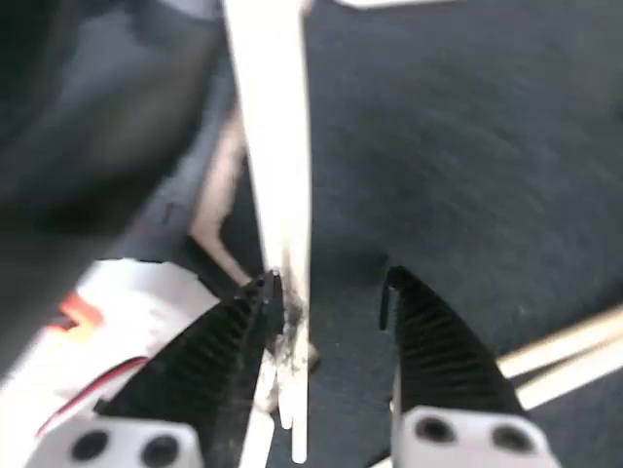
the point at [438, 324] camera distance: 10.3 centimetres
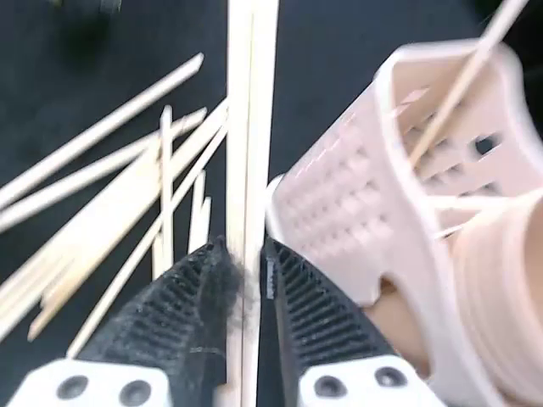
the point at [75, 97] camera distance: 27.0 centimetres
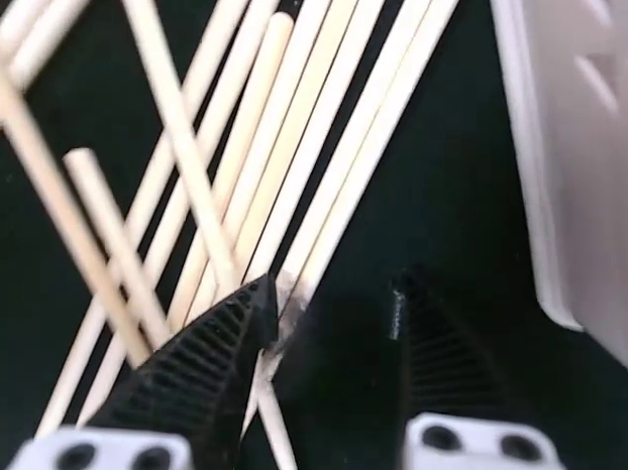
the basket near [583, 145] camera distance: 10.4 centimetres
